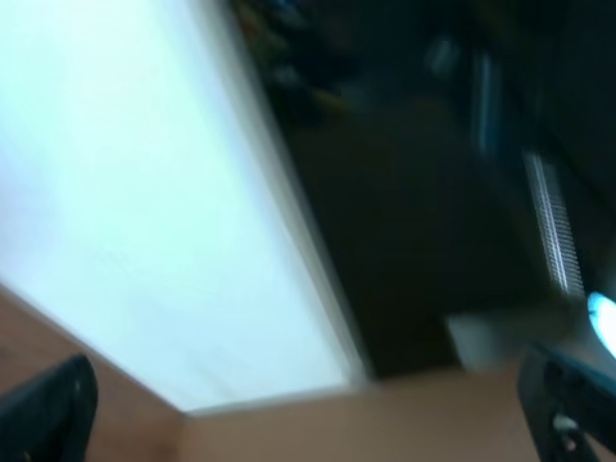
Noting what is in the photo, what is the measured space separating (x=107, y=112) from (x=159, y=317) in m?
0.327

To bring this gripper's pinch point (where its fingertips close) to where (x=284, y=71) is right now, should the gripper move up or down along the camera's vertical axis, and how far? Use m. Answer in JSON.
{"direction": "up", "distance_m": 0.170}

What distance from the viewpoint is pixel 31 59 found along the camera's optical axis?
30.7cm

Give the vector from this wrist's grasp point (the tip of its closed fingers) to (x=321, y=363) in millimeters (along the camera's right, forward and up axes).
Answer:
(26, 631, -197)

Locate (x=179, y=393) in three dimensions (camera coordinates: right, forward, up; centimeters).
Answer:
(-24.4, 77.8, -30.6)

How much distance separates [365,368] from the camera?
76.1cm

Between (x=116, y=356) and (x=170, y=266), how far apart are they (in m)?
0.261

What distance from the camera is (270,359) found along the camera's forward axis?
69.9 cm

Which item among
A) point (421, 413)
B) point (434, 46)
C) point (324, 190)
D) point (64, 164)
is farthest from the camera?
point (421, 413)

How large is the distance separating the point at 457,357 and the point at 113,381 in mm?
588

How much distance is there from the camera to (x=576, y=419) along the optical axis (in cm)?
7.5

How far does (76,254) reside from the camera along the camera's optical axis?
0.472 metres

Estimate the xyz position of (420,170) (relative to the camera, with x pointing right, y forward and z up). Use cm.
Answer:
(12.0, 44.8, 6.5)

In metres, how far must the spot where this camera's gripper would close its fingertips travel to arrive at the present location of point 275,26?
0.304

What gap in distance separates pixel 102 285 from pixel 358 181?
0.343 metres

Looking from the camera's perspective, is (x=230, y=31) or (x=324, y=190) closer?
(x=230, y=31)

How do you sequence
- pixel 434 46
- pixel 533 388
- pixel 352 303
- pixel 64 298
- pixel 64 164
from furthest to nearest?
pixel 352 303
pixel 64 298
pixel 64 164
pixel 434 46
pixel 533 388

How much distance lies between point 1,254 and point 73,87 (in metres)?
0.254

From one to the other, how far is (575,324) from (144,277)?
0.678 meters

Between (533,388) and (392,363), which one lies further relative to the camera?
(392,363)

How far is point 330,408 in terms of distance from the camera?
0.781 metres

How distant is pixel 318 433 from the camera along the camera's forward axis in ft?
2.482

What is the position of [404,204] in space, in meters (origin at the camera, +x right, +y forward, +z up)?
(0.112, 0.485, 0.030)

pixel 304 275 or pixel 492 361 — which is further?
pixel 492 361

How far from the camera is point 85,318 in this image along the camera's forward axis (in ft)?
1.869

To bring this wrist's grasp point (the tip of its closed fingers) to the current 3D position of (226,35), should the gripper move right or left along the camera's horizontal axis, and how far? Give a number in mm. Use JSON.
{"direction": "left", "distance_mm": 59}

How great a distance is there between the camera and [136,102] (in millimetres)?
340
